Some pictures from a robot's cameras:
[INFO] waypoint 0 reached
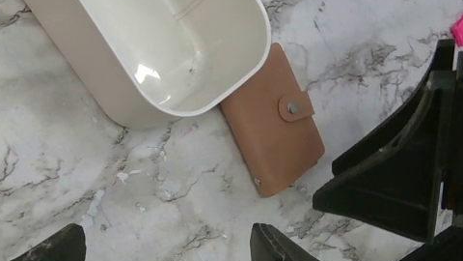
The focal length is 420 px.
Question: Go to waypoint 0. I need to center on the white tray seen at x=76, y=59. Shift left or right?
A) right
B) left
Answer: B

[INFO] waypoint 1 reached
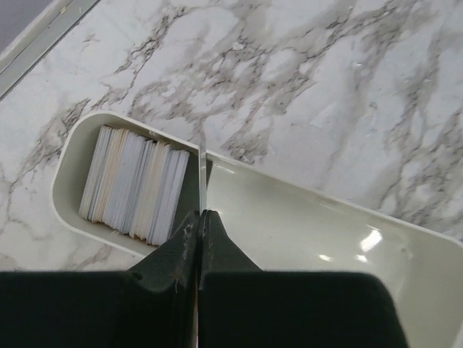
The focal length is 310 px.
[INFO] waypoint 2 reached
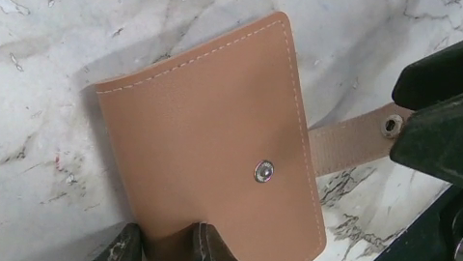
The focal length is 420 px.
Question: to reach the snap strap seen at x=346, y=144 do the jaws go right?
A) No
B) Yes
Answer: B

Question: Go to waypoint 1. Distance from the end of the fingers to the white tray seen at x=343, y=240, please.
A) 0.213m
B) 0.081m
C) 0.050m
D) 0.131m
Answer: A

